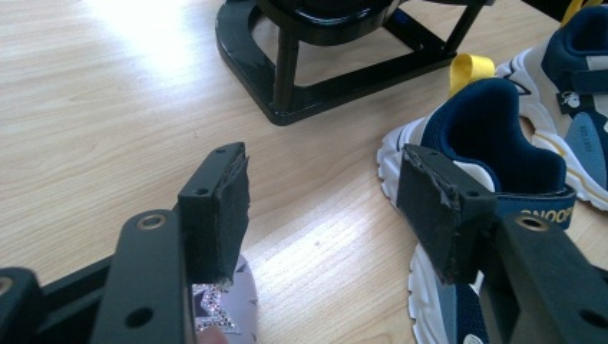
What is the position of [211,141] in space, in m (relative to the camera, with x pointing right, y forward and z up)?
(-0.080, 0.268, 0.027)

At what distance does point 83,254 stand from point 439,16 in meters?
0.53

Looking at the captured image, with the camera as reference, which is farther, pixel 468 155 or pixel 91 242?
pixel 468 155

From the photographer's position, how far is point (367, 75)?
338 mm

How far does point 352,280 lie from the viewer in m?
0.22

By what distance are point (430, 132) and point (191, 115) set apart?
0.20 metres

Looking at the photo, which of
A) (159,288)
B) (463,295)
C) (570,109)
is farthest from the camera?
(570,109)

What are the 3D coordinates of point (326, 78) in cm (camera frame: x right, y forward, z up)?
(2.5, 34.1, 10.3)

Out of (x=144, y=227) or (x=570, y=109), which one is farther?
(x=570, y=109)

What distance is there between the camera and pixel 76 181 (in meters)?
0.23

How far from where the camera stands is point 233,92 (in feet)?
1.01

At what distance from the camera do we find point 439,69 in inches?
15.12

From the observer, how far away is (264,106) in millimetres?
290

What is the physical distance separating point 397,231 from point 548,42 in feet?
0.88

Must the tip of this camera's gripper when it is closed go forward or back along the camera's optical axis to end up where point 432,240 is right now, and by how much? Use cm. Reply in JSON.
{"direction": "back", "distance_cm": 2.0}

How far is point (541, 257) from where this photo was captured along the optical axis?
0.200ft

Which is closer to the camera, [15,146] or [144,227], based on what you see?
[144,227]

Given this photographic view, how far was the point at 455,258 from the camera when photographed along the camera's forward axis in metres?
0.08

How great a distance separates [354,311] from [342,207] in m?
0.08

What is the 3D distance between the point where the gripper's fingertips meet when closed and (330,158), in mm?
170

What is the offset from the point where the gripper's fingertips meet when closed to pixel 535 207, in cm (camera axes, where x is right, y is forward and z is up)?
(11.1, 4.6, -2.2)

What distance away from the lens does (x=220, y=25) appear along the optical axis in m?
0.35

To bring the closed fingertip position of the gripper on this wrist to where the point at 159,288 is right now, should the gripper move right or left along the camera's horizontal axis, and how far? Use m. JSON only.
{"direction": "left", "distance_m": 0.030}

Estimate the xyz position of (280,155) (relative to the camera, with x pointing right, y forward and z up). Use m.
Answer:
(-0.020, 0.271, 0.014)

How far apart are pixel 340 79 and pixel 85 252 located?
0.871 feet

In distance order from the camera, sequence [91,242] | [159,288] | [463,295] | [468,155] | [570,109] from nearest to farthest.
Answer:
[159,288], [463,295], [91,242], [468,155], [570,109]
